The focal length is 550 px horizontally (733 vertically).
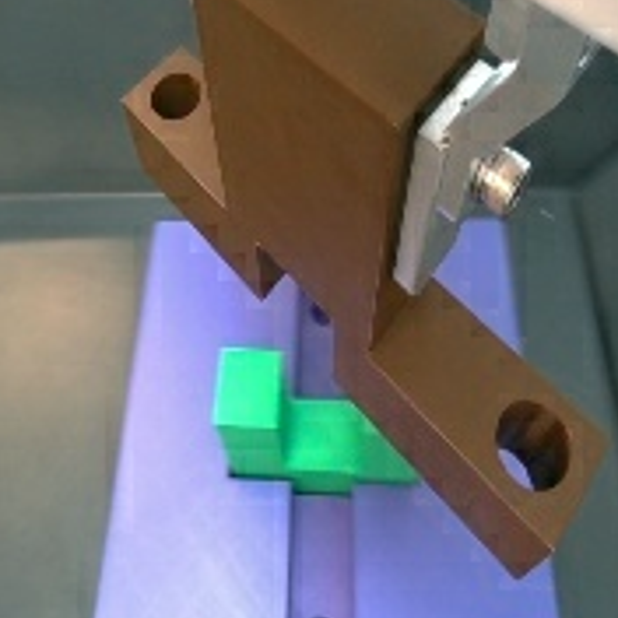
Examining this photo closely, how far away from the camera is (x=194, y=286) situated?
346mm

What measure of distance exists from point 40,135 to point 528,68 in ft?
1.331

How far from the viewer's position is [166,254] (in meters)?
0.355

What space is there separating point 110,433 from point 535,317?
299 mm

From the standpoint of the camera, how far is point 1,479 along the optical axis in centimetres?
35.5

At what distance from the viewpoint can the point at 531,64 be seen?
94mm

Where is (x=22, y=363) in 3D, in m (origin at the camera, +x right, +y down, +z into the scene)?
(-0.206, 0.029, 0.387)

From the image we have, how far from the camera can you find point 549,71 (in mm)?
93

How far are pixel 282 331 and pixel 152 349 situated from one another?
79 millimetres

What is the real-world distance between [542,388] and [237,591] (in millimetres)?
183

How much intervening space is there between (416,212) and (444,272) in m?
0.233

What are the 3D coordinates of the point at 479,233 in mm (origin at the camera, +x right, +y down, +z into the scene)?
(109, -36, 352)

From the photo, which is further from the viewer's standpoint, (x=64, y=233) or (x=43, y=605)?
(x=64, y=233)

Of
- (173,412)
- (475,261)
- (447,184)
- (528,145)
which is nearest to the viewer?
(447,184)

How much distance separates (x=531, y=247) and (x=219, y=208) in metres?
0.300

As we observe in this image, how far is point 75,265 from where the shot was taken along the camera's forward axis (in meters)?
0.418

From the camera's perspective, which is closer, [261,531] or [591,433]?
[591,433]

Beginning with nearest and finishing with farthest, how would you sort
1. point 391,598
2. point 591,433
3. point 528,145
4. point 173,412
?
point 591,433
point 391,598
point 173,412
point 528,145

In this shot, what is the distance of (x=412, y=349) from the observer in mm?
160

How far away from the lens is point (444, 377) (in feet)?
0.516

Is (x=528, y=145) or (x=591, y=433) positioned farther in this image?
(x=528, y=145)

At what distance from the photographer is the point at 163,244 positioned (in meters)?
0.359

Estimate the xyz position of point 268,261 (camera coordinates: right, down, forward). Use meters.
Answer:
(-0.014, -0.012, 0.189)
